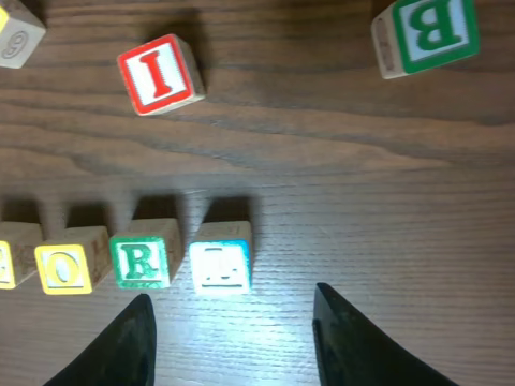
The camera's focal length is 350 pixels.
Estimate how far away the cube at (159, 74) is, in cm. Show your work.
Real span ≈ 3.2 cm
Edges: (148, 43), (173, 109)
Apparent span = √((173 - 148)² + (109 - 43)²) = 71 px
Depth = focal length · real span / apparent span = 350 · 3.2 / 71 = 15.8 cm
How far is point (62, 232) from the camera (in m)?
0.220
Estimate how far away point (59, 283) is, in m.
0.195
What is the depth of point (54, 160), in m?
0.210
